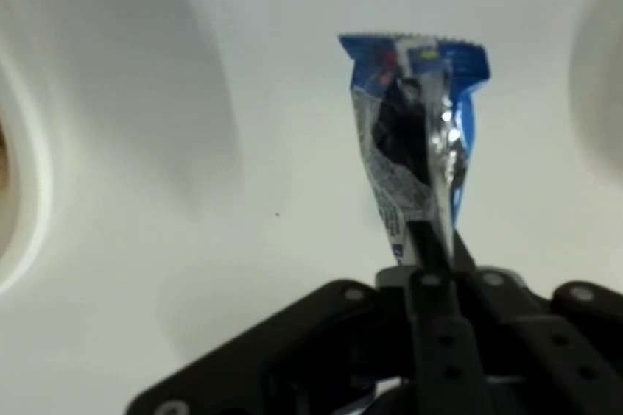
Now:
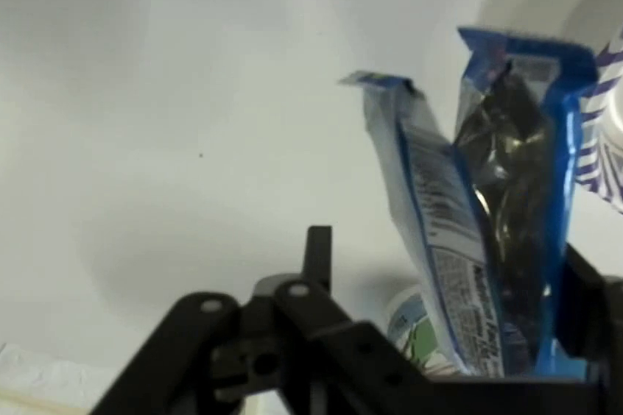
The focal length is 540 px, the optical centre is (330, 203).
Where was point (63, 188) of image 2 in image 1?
[146, 254]
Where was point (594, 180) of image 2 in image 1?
out of view
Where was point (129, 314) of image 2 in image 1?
hidden
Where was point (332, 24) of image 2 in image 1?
hidden
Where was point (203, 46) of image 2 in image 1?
[275, 98]
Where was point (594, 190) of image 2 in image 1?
out of view
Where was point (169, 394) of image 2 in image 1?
on the gripper
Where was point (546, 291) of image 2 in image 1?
moved
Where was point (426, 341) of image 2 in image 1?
out of view
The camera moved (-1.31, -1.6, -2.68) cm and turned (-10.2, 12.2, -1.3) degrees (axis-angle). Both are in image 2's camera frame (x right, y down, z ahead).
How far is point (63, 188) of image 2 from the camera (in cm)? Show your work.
In image 1: (146, 254)
Lens distortion: small
Corrected for the turn = (146, 254) rotated by (10.2, -12.2, 1.3) degrees = (5, 151)
Shift in x = 5 − 63 = -58 px
Pixels from centre = 5 − 330 = -325 px
Depth = (focal length × move right − pixels from centre × move ahead) / shift = (540 × (-1.31) − (-325) × (-2.68)) / (-58) = (-707.4 − 871) / (-58) = -1578.4 / (-58) = 27.2 cm
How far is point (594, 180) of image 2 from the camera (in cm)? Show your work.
In image 1: out of view, so can't triangulate
Depth ≈ 24.9 cm
